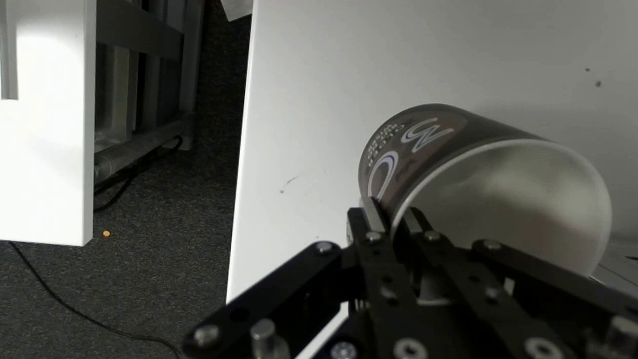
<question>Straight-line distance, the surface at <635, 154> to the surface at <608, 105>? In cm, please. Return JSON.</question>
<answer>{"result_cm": 6.3}</answer>
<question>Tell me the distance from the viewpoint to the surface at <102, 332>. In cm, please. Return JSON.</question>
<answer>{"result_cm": 130.3}</answer>
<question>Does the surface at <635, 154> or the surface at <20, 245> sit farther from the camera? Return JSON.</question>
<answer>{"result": "surface at <20, 245>"}</answer>
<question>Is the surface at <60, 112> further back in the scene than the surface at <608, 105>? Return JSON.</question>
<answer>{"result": true}</answer>
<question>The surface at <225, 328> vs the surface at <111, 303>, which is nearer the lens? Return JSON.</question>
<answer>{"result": "surface at <225, 328>"}</answer>
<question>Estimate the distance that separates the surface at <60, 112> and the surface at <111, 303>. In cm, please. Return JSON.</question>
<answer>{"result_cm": 113.0}</answer>
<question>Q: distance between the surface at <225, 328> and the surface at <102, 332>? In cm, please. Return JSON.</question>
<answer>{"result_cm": 155.3}</answer>
